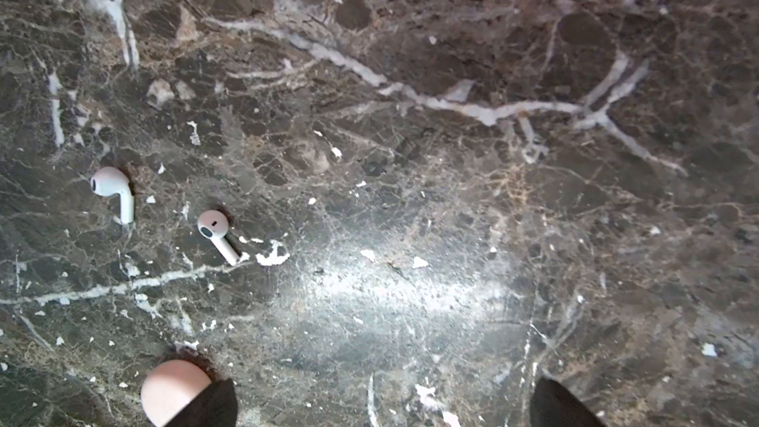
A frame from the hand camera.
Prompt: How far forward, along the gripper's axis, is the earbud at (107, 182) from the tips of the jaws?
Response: 11.2 centimeters

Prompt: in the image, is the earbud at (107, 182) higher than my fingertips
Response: yes

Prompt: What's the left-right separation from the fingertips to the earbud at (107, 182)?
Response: left by 14.9 centimeters

